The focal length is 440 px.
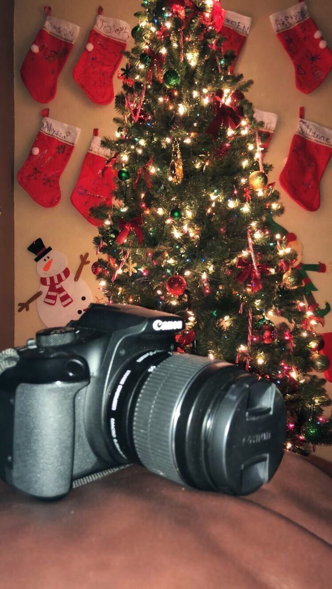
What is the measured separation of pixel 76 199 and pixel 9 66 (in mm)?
633

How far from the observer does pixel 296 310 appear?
118 cm

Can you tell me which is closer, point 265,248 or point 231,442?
point 231,442

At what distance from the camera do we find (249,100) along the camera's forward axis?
68.8 inches

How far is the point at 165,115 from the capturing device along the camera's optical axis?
1105mm

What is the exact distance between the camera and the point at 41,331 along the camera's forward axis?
566mm

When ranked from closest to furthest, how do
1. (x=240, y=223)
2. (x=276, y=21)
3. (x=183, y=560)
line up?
1. (x=183, y=560)
2. (x=240, y=223)
3. (x=276, y=21)

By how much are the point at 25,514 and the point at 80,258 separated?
1553 millimetres

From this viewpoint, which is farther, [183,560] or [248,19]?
[248,19]

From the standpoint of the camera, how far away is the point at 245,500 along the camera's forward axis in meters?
0.51

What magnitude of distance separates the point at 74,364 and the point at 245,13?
1752 millimetres

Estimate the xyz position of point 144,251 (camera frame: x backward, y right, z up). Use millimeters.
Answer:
(-1164, -58, 112)

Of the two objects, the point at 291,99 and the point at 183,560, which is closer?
the point at 183,560

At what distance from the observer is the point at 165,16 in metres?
1.11

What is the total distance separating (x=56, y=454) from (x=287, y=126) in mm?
1602

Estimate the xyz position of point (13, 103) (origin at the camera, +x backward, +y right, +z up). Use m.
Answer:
(-1.93, -0.67, 0.83)

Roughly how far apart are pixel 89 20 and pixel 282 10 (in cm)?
79

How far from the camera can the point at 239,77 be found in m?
1.15

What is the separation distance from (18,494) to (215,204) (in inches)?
31.5

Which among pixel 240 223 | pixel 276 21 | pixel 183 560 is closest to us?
pixel 183 560

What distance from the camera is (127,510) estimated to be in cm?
48

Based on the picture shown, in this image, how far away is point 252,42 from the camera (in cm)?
175

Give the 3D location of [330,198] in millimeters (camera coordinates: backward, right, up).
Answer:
(-1688, 628, 368)
